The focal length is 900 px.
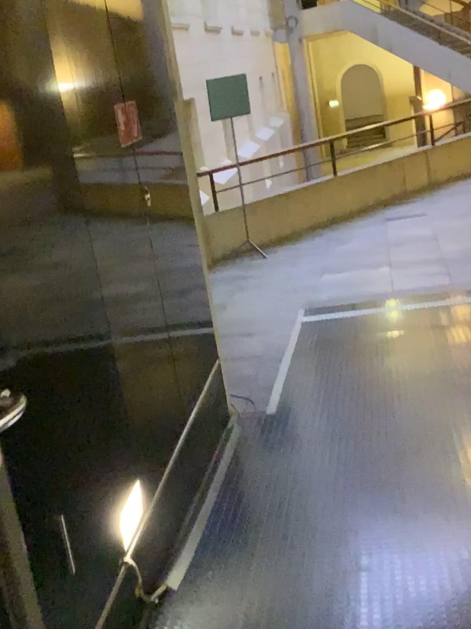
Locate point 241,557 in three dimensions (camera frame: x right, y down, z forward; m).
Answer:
(0.02, 0.83, 3.10)

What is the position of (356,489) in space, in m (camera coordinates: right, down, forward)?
(0.47, 0.67, 3.49)

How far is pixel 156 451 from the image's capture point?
130 inches

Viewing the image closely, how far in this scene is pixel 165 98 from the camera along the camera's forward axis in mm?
4187

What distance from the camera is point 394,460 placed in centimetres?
370

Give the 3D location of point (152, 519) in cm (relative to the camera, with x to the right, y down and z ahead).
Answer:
(-29, 73, 321)

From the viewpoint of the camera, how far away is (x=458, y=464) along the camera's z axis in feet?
11.7

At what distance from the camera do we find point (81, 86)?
318 cm

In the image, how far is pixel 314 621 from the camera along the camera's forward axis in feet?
8.72

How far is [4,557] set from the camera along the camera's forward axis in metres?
1.48

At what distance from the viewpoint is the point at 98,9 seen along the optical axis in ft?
10.7

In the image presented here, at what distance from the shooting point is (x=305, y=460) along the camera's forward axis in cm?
385
